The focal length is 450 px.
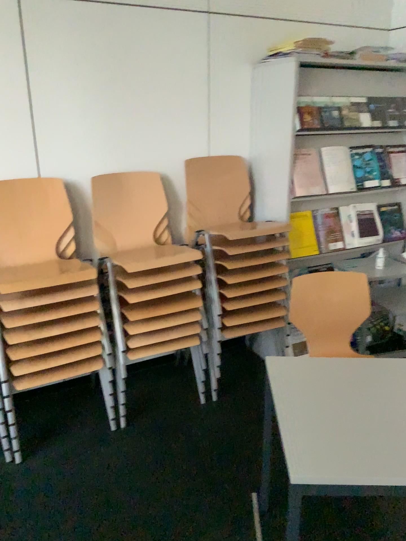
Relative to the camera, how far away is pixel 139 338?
7.58 ft

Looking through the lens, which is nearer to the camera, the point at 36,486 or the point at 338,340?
the point at 36,486

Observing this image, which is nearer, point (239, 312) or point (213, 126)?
point (239, 312)

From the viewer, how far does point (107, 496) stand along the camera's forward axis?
1.97m

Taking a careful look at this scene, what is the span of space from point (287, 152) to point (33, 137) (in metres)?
1.41

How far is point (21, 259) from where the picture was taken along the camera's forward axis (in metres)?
2.27

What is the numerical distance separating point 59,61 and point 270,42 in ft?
4.15

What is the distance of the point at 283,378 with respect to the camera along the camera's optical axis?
5.16 feet

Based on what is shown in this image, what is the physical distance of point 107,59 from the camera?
233 centimetres

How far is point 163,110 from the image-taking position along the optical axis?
2.55m

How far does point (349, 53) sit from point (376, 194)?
0.88 metres

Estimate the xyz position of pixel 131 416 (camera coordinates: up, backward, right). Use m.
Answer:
(-0.84, -2.49, -0.39)

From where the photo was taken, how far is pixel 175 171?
8.84 ft

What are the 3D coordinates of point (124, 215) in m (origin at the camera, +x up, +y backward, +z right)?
(0.27, -2.49, -0.43)

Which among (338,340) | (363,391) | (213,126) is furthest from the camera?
(213,126)

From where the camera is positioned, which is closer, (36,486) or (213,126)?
(36,486)

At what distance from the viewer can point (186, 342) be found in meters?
2.38

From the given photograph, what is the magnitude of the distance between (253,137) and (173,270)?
1051 millimetres

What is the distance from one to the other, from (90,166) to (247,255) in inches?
38.9

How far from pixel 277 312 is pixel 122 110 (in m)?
1.43

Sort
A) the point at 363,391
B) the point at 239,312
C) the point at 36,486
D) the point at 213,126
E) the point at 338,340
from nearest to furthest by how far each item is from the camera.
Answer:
the point at 363,391
the point at 36,486
the point at 338,340
the point at 239,312
the point at 213,126

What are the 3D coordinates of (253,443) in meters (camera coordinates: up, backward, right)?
(-0.91, -2.28, 0.26)

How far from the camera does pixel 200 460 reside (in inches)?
85.4
